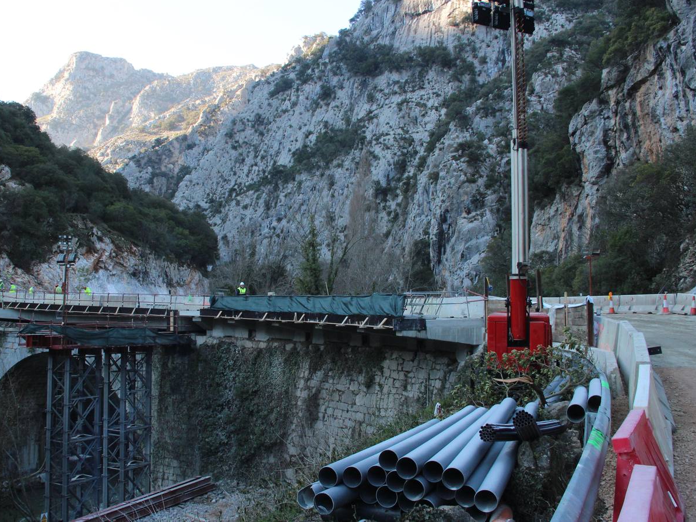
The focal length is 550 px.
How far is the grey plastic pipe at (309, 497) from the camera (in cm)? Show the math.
Edges: (318, 481), (300, 507)
Actual size ≈ 32.4 cm
Size in the image = √((318 − 300)² + (507 − 481)²) = 32 px
Depth = focal length × actual size / size in the image = 550 × 32.4 / 32 = 556.9 cm
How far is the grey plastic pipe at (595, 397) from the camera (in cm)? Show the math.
Edges: (596, 378), (593, 412)
Actual size ≈ 35.2 cm
Size in the image = √((596 − 593)² + (412 − 378)²) = 34 px
Depth = focal length × actual size / size in the image = 550 × 35.2 / 34 = 569.4 cm
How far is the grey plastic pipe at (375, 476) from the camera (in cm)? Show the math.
Edges: (377, 463), (377, 487)
Actual size ≈ 22.9 cm
Size in the image = 487 − 463 = 24 px
Depth = focal length × actual size / size in the image = 550 × 22.9 / 24 = 524.8 cm
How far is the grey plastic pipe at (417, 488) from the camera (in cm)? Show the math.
Edges: (406, 498), (425, 479)
Actual size ≈ 23.9 cm
Size in the image = √((425 − 406)² + (498 − 479)²) = 27 px
Depth = focal length × actual size / size in the image = 550 × 23.9 / 27 = 486.9 cm
